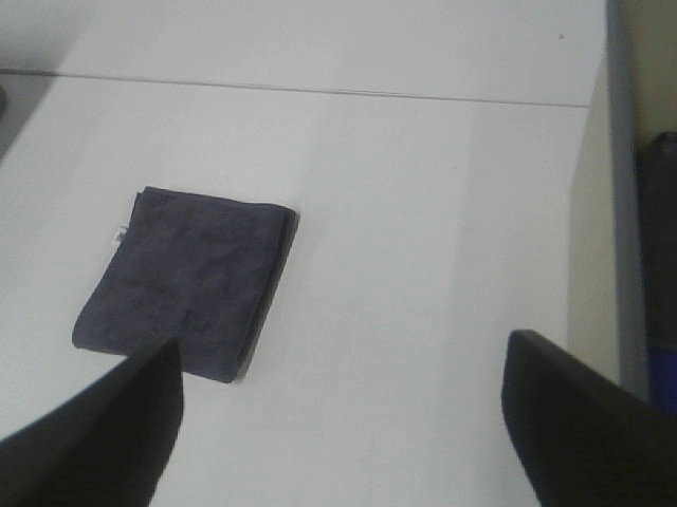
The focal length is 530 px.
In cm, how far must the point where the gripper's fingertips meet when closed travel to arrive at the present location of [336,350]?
31.2

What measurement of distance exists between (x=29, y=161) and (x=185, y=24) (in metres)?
0.25

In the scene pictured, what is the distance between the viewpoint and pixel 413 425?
390 mm

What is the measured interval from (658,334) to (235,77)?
0.48 m

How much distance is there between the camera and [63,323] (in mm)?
469

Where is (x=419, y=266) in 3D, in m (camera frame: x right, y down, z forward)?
(0.069, 0.027, 0.455)

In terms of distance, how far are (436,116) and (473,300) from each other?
0.20 m

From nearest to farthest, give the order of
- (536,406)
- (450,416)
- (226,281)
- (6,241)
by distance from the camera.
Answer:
(536,406) < (450,416) < (226,281) < (6,241)

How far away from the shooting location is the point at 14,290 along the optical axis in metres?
0.49

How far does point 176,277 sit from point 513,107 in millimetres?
363

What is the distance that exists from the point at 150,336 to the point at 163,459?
348 millimetres

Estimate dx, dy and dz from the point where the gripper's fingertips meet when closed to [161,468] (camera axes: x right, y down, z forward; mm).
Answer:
(-36, 16, -12)

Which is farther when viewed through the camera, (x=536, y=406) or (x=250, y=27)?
(x=250, y=27)

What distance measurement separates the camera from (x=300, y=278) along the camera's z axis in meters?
0.46

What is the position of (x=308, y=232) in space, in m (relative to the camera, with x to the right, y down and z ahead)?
(-0.028, -0.002, 0.486)

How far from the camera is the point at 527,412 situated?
0.355ft

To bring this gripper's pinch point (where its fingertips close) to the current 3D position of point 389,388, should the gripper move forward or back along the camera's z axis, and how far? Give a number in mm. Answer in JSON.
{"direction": "forward", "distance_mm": 286}

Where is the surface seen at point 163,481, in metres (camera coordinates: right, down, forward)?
(-0.129, 0.181, 0.393)

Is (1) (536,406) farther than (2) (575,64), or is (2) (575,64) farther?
(2) (575,64)

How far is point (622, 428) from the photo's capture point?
0.08m

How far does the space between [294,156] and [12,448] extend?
0.47m

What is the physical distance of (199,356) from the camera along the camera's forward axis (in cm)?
42.1

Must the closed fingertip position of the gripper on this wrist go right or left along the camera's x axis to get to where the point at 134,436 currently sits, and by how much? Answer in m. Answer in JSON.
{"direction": "left", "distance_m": 0.036}

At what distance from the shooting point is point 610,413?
0.272ft

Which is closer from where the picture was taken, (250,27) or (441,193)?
(441,193)

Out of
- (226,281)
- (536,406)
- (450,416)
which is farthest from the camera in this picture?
(226,281)

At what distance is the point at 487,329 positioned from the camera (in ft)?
1.38
